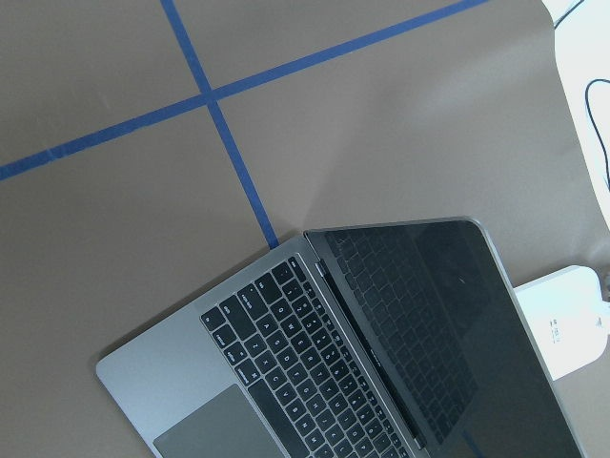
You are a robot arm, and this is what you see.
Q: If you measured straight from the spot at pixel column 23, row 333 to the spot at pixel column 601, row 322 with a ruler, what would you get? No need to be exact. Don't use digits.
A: Fifty-nine centimetres
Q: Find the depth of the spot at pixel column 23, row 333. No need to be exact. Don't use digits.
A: Thirty-five centimetres
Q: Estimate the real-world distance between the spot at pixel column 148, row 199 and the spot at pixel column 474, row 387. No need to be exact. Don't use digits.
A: Thirty centimetres
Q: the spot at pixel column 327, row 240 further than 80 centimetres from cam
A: No
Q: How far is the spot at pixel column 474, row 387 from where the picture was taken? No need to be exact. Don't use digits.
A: Thirty-three centimetres
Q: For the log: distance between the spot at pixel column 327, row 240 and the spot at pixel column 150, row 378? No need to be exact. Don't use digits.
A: Nineteen centimetres
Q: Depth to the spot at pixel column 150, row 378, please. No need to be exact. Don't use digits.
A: Thirty-eight centimetres
